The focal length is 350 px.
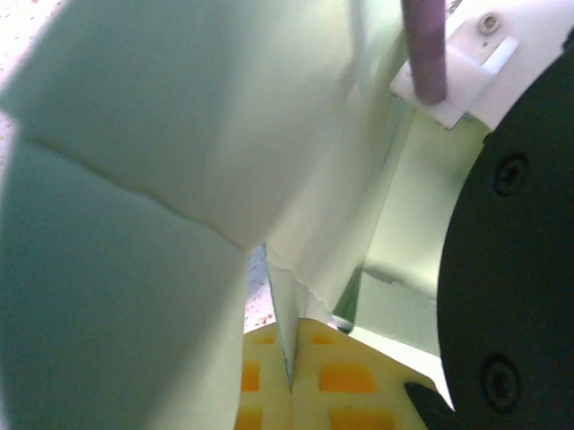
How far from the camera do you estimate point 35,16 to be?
0.239 m

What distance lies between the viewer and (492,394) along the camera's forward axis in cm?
4.6

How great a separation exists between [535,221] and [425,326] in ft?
0.538

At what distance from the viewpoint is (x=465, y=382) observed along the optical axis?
5.1cm

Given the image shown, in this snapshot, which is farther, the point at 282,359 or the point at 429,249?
the point at 429,249

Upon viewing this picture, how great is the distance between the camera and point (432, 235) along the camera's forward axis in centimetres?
20.3

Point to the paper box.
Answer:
(180, 134)

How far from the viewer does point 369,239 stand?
200mm

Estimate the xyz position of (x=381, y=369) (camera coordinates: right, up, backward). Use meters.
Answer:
(0.018, -0.030, -0.066)

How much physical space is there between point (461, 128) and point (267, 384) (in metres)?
0.189

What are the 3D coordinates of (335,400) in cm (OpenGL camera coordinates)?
(0.8, -3.1, -5.7)

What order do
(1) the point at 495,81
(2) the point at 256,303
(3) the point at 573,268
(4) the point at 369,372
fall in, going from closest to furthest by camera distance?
(3) the point at 573,268 < (4) the point at 369,372 < (1) the point at 495,81 < (2) the point at 256,303

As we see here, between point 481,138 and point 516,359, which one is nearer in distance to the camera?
point 516,359

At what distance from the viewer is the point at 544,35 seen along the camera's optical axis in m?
0.090

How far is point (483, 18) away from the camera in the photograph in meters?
0.096

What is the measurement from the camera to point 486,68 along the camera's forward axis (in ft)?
0.321

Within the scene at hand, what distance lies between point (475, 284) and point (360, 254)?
141mm

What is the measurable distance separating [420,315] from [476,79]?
0.135m
